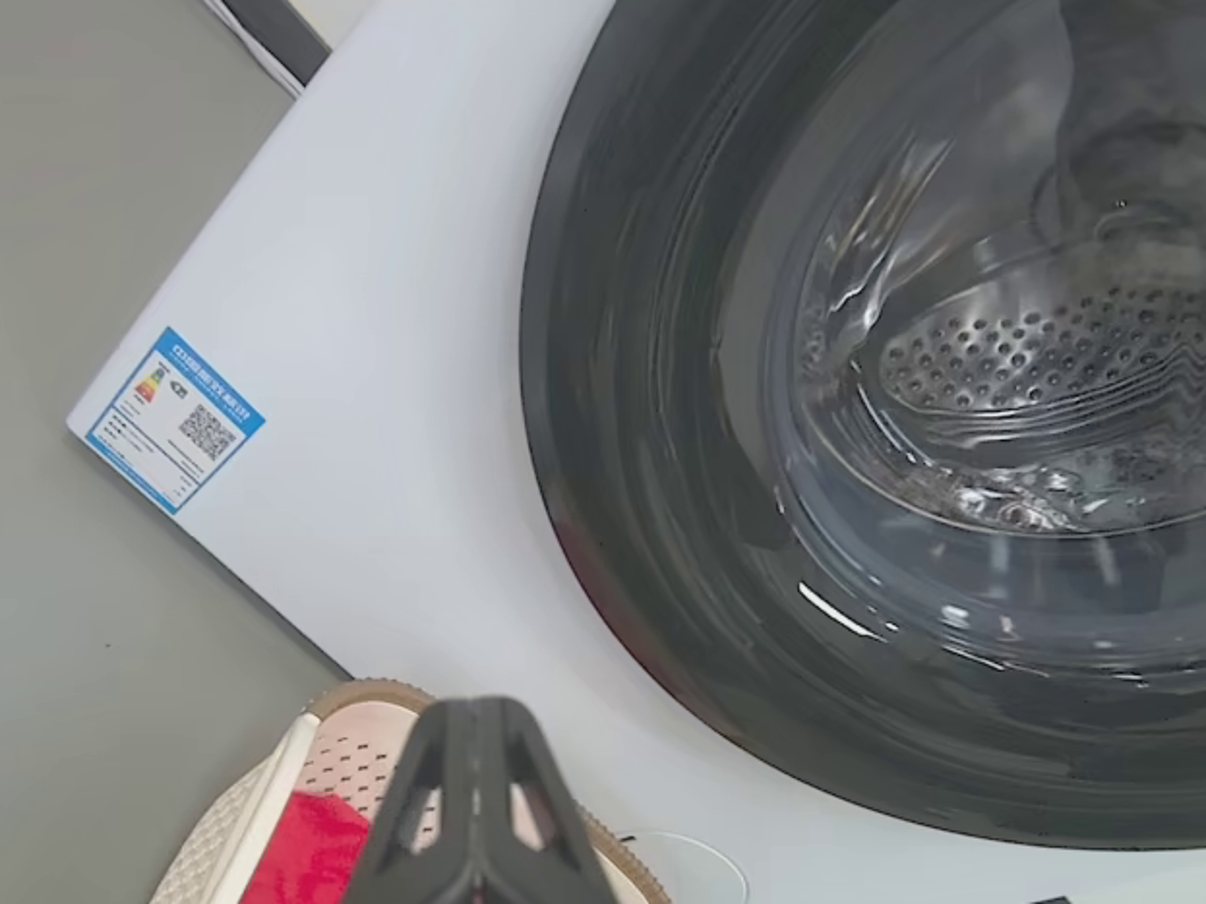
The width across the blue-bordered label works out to seven centimetres.
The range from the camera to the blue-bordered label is fifty-five centimetres.
